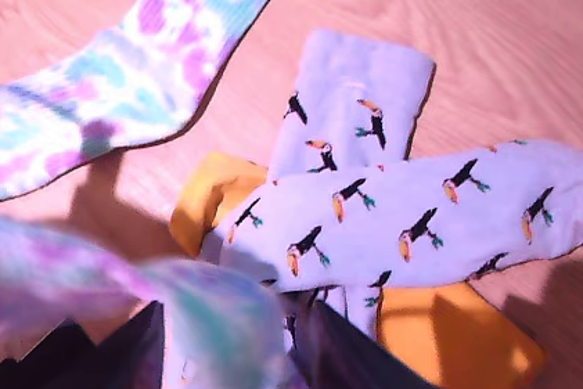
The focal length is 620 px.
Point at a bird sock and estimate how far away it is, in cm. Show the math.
Pixel: (477, 212)
Edges: (406, 162), (424, 285)
Size in the image = √((424 − 406)² + (285 − 162)²) = 124 px
Actual size ≈ 6.9 cm
Distance from the camera = focal length × actual size / size in the image = 620 × 6.9 / 124 = 34.5 cm
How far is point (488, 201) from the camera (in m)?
0.335
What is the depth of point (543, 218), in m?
0.331
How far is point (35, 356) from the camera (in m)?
1.154
